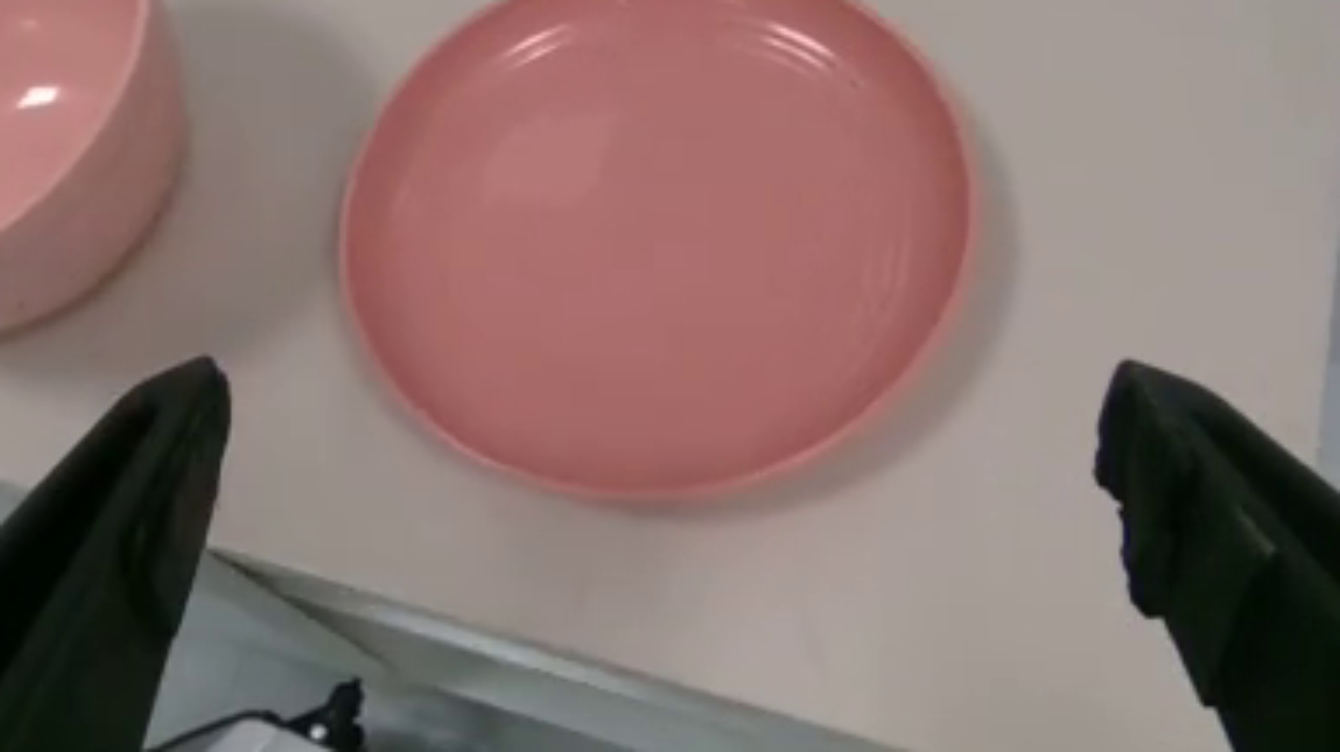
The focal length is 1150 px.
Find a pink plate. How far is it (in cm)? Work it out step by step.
Position in the image: (656, 208)
Endpoints: (344, 227), (970, 227)
Apparent size = 970 - 344 = 626 px
Physical size ≈ 16.5 cm
Depth = focal length · physical size / apparent size = 1150 · 16.5 / 626 = 30.3 cm
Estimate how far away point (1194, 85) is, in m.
0.287
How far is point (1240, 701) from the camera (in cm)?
9.7
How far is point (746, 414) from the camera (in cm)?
29.3
